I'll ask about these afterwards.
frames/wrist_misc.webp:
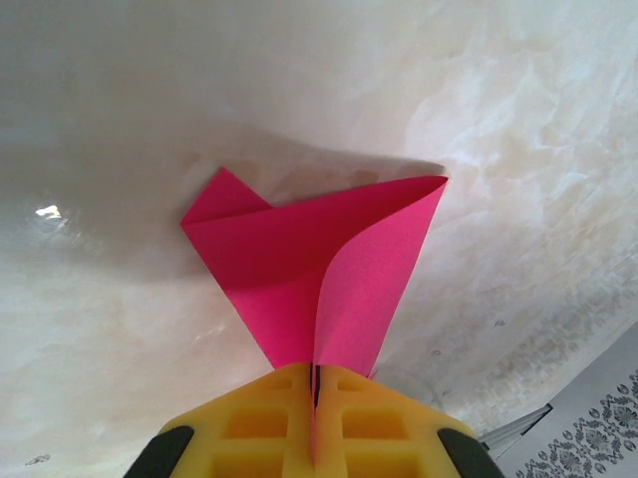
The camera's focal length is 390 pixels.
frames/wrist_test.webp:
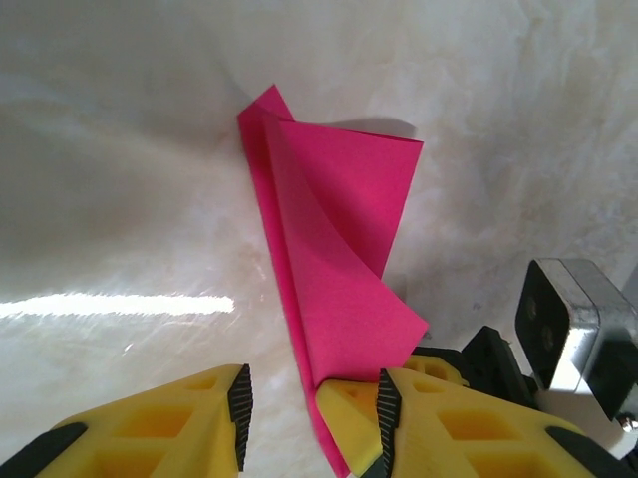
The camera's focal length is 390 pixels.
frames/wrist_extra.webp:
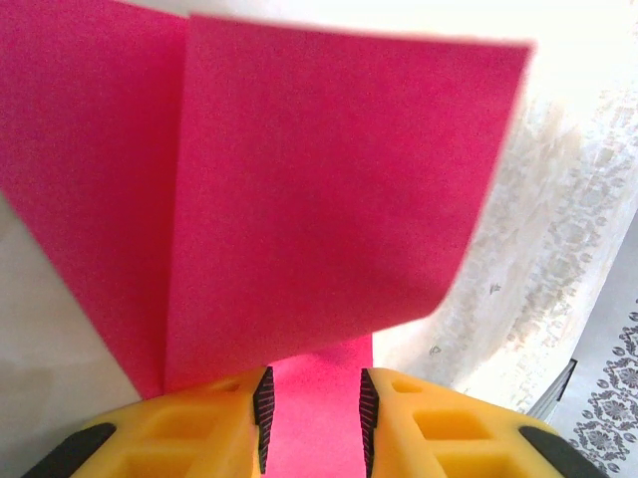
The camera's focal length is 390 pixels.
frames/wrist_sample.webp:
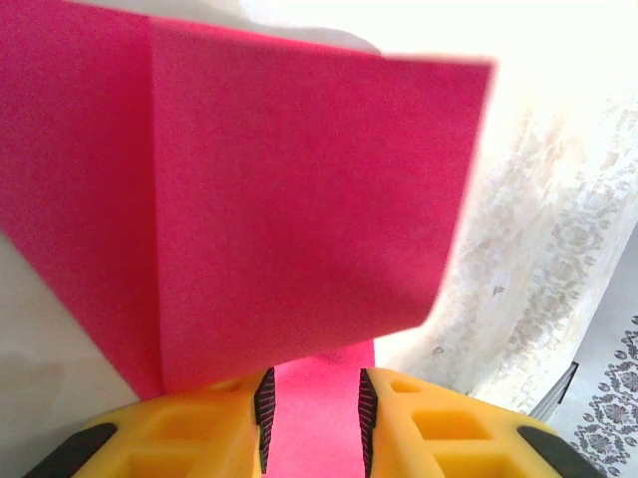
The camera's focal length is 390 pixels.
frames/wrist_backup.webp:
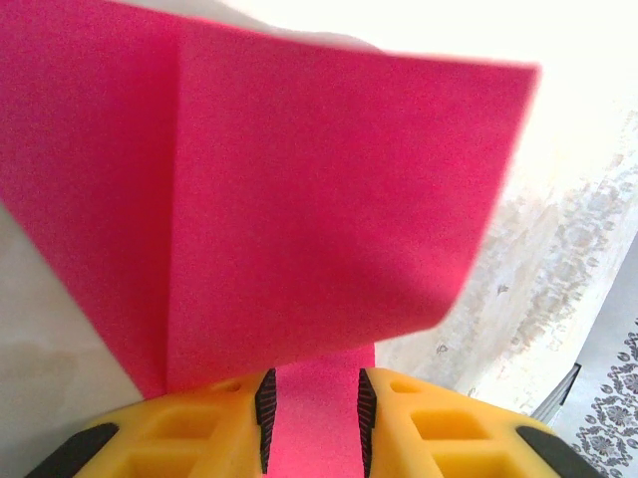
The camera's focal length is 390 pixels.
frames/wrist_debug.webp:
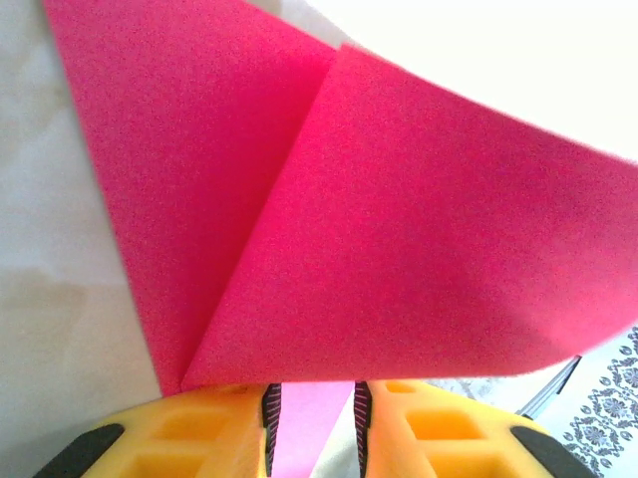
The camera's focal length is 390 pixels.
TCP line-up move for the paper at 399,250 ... Right 0.5 inches, up 1.7 inches.
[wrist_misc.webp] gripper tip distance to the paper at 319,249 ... 1.3 inches.
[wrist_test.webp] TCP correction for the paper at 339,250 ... Right 0.3 inches, up 0.4 inches.
